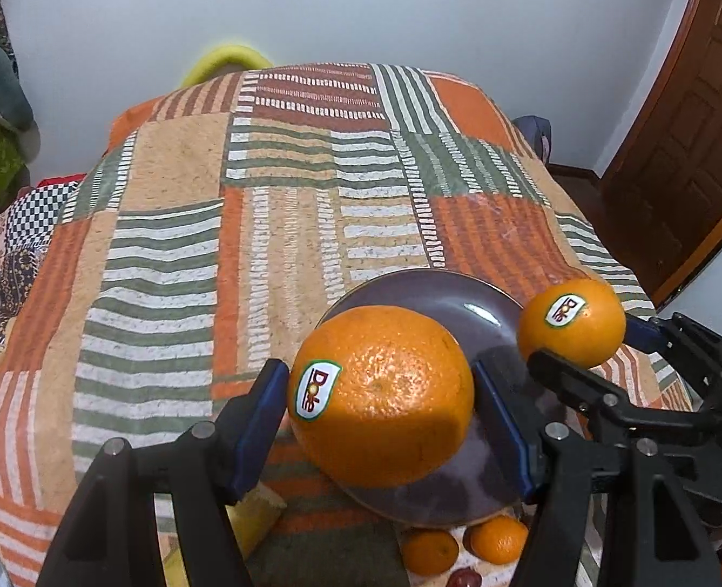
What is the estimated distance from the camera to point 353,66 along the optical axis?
0.444 m

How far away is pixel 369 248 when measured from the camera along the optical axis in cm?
30.6

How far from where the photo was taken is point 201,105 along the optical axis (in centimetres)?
31.9

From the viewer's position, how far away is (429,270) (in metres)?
0.262

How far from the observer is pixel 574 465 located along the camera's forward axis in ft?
0.188

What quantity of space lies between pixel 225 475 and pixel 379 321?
69mm

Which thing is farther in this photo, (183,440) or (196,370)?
(196,370)

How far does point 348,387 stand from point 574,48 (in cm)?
171.6

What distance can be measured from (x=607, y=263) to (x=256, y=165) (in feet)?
1.557

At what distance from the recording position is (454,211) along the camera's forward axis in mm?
339

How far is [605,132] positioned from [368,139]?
194.8cm

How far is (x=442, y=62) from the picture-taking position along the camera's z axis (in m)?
1.016

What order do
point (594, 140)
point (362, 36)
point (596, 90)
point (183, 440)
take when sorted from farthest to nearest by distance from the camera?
point (594, 140) > point (596, 90) > point (362, 36) > point (183, 440)

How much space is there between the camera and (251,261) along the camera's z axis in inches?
11.08

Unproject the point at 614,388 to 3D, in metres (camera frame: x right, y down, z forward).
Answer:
(0.105, 0.041, 0.105)

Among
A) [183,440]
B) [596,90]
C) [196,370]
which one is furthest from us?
[596,90]

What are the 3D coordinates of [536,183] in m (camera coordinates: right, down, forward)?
(0.256, -0.161, 0.419)

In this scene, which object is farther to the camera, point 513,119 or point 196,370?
point 513,119

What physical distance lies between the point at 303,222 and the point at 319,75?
272 mm

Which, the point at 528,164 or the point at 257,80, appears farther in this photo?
the point at 528,164

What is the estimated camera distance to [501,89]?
1.146 metres

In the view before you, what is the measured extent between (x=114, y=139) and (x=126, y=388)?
0.344 metres

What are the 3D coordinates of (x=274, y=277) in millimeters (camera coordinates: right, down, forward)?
(-75, -14, 280)
